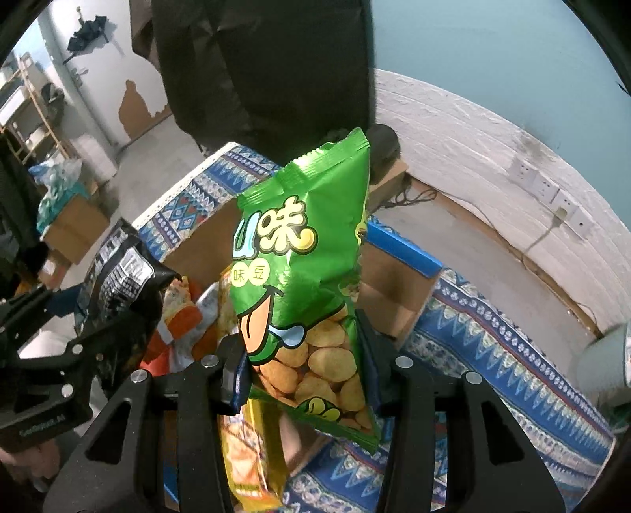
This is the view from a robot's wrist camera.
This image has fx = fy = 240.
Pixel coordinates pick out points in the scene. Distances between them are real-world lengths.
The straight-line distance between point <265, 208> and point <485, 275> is 800 millimetres.
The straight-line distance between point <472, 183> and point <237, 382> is 837 millimetres.
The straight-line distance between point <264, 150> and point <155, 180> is 1009 millimetres.
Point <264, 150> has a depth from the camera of 568 millimetres.
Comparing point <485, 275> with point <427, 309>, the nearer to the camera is point <427, 309>.
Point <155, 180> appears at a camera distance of 1186 millimetres.
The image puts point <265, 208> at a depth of 92 millimetres.
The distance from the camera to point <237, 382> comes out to 68 millimetres.
